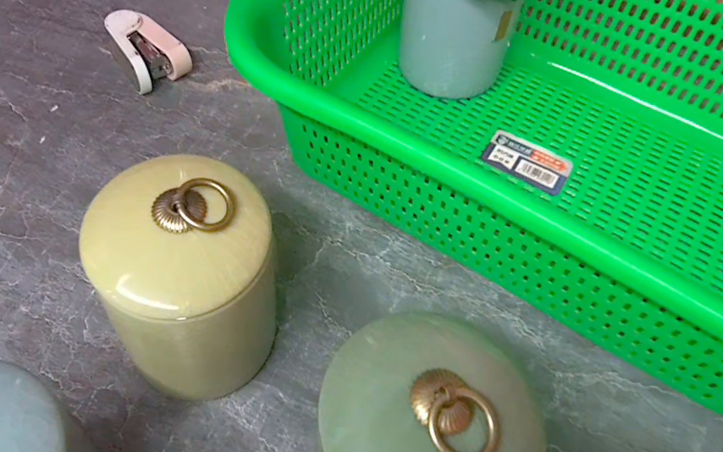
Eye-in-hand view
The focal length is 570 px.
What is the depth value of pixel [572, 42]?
About 17.4 inches from the camera.
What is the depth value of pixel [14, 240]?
About 12.8 inches from the camera.
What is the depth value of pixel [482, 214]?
About 11.1 inches from the camera.
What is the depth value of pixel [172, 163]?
About 9.8 inches from the camera.
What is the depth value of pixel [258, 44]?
About 11.7 inches from the camera.
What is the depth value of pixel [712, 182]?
About 15.6 inches from the camera.
